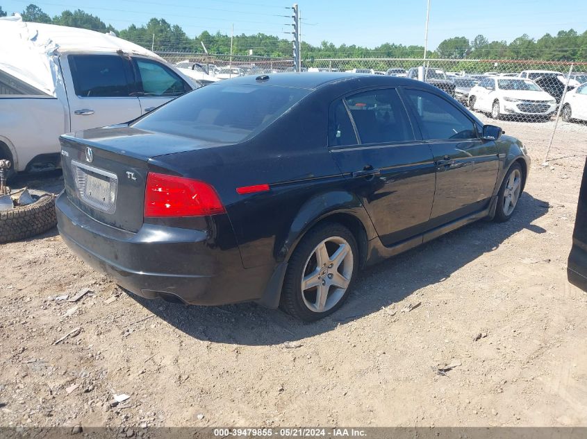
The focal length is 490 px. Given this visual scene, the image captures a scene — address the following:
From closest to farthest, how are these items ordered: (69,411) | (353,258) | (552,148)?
(69,411), (353,258), (552,148)

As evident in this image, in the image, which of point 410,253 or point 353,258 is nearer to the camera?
point 353,258

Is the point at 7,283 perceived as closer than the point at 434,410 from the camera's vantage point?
No

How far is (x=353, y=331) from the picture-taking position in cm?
333

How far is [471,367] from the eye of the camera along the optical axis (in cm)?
299

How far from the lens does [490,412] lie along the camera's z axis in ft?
8.57

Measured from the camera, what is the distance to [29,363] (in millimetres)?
2887

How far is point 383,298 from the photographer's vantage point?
3.79 metres

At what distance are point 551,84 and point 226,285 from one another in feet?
67.3

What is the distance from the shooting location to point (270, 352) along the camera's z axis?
3082 millimetres

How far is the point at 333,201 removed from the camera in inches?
126

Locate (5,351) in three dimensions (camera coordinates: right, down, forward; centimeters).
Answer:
(-174, 80, 297)

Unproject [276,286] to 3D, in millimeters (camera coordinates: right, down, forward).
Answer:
(-107, 416, 3045)

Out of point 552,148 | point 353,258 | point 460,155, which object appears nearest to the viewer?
point 353,258

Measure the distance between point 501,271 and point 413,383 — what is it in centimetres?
195

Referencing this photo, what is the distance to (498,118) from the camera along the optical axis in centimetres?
1714

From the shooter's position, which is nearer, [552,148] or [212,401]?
[212,401]

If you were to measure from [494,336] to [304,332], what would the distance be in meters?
1.28

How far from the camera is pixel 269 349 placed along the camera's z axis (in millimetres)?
3109

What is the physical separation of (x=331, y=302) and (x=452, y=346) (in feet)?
2.82

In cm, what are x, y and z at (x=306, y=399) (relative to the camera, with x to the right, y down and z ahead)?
(7, 98, 268)

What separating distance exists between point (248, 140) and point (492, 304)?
7.35 feet

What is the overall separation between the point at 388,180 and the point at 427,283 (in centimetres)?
100
